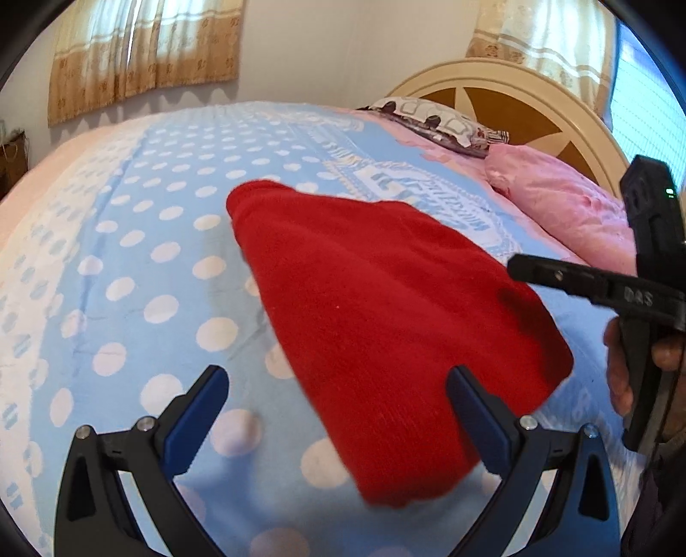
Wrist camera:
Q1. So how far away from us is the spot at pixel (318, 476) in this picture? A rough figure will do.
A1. Approximately 5in

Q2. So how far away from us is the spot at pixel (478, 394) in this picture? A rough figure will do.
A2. Approximately 3in

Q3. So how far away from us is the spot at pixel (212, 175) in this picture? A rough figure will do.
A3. Approximately 13in

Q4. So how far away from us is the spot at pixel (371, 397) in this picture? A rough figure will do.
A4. Approximately 5in

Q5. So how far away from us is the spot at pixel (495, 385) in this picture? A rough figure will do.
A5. Approximately 5in

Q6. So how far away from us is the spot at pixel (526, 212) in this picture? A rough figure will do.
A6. Approximately 20in

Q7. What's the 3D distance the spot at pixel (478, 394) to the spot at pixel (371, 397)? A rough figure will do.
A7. Approximately 2in

